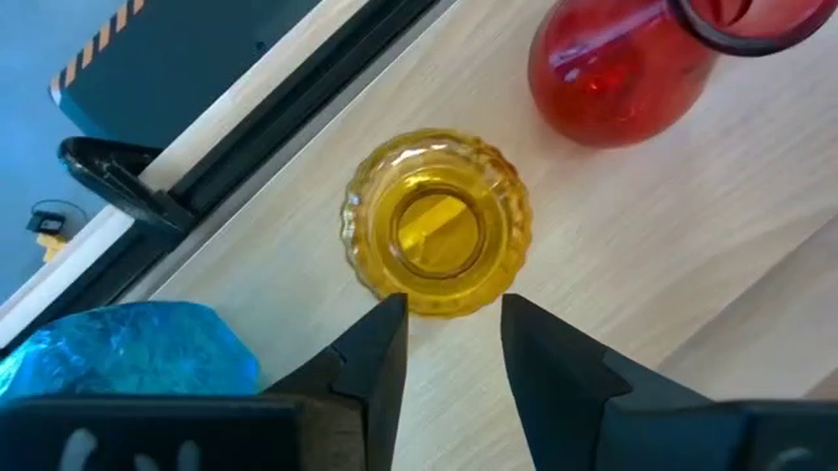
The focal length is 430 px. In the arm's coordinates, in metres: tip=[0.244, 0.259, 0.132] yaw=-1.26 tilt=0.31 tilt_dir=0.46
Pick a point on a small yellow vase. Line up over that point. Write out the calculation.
Small yellow vase: pixel (437, 215)
Going straight down, the gripper lands at: (458, 301)
Error right in the image ≈ -0.007 m
Error up in the image ≈ 0.025 m
Image right, in the arm's axes = (cos(yaw), sin(yaw)) = (cos(-1.26), sin(-1.26)) = (0.306, -0.952)
Image up, in the arm's axes = (-sin(yaw), cos(yaw)) = (0.952, 0.306)
Move = error right * image right + error up * image up = -0.007 * (0.306, -0.952) + 0.025 * (0.952, 0.306) = (0.022, 0.014) m
Goal = tip + move = (0.244, 0.259) + (0.022, 0.014) = (0.266, 0.273) m
Distance to move = sqrt(0.022^2 + 0.014^2) = 0.026 m
Already lined up (within 0.02 m)? 0.026 >= 0.02, so no
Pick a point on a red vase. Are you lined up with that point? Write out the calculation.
Red vase: pixel (623, 52)
Going straight down, the gripper lands at: (458, 301)
Error right in the image ≈ 0.055 m
Error up in the image ≈ 0.079 m
Image right, in the arm's axes = (cos(yaw), sin(yaw)) = (cos(-1.26), sin(-1.26)) = (0.306, -0.952)
Image up, in the arm's axes = (-sin(yaw), cos(yaw)) = (0.952, 0.306)
Move = error right * image right + error up * image up = 0.055 * (0.306, -0.952) + 0.079 * (0.952, 0.306) = (0.092, -0.028) m
Goal = tip + move = (0.244, 0.259) + (0.092, -0.028) = (0.336, 0.231) m
Distance to move = sqrt(0.092^2 + (-0.028)^2) = 0.096 m
Lined up (within 0.02 m)? 0.096 >= 0.02, so no
